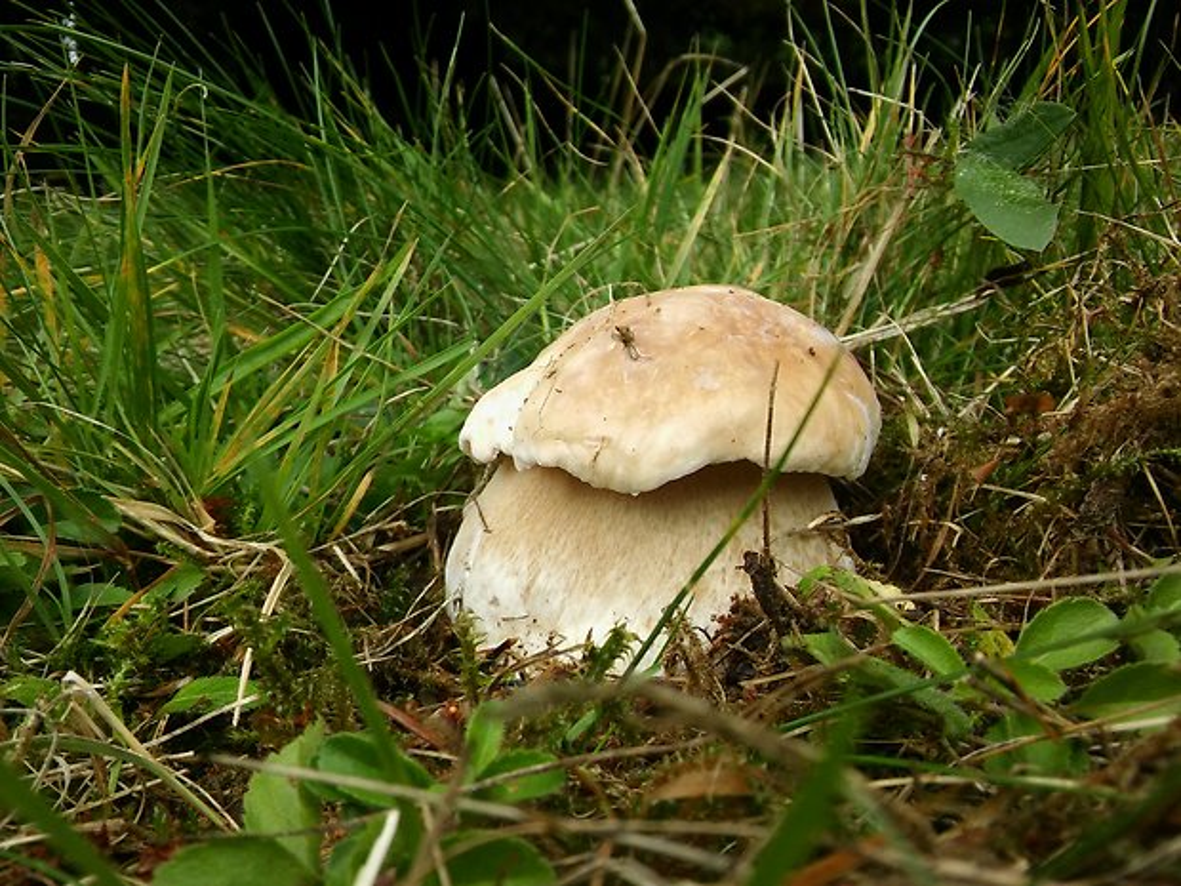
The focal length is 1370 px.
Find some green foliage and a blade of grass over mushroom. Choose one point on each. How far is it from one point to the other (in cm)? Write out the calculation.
Green foliage: pixel (1006, 176), depth ≈ 41.1 cm
Blade of grass over mushroom: pixel (730, 534), depth ≈ 26.1 cm
Difference in the image plane ≈ 13.8 cm
Depth difference = 41.1 − 26.1 = 15.0 cm
Total distance = √(difference in the image plane² + depth difference²) = √(13.8² + 15.0²) = 20.4 cm
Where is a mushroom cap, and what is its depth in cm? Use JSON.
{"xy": [680, 393], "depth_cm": 34.1}
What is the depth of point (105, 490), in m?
0.376
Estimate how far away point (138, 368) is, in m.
0.379
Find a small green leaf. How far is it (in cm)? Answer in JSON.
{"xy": [286, 801], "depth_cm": 25.7}
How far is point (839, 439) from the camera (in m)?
0.346
